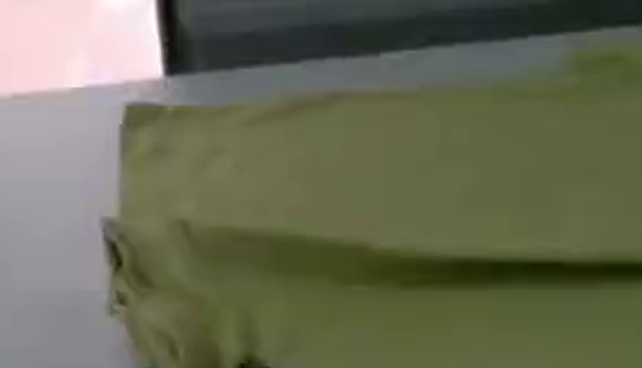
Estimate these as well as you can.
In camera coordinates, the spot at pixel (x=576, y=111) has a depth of 44cm.
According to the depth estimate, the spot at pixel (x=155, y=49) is 163cm from the camera.
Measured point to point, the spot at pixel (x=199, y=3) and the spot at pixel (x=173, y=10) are 16cm apart.
